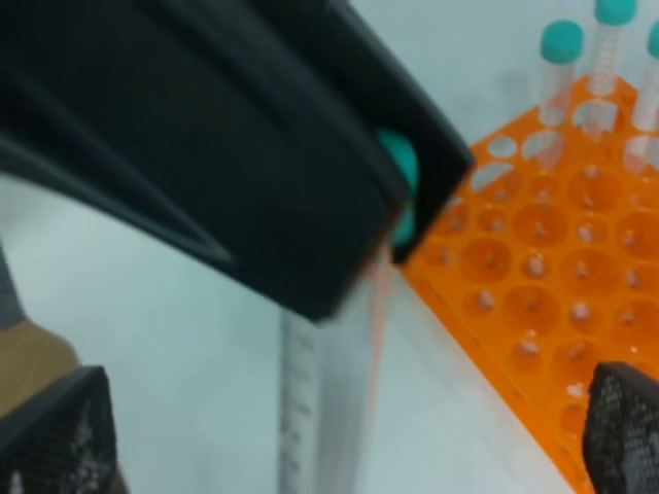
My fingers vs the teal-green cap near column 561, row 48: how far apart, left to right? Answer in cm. Right 12.4cm.
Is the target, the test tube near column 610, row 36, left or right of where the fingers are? Right.
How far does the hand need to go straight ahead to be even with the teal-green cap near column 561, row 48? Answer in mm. 239mm.
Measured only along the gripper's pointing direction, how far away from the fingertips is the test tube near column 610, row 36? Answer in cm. 26.5cm.
